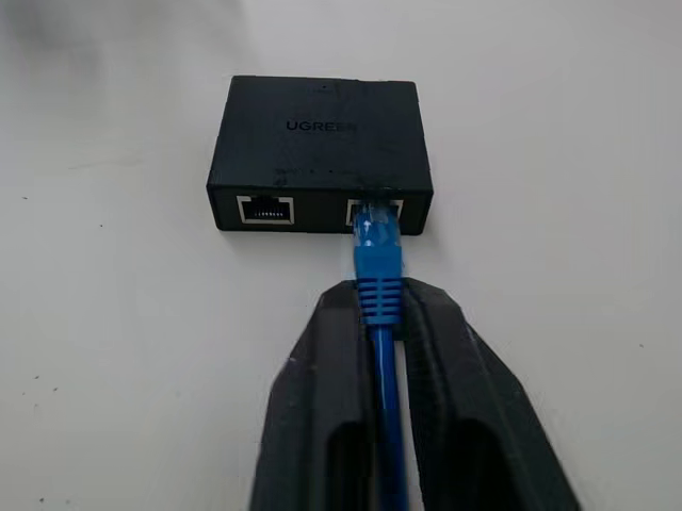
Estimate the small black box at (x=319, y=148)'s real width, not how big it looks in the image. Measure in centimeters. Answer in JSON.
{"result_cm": 5.4}
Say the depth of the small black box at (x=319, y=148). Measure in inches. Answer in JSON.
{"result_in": 4.3}
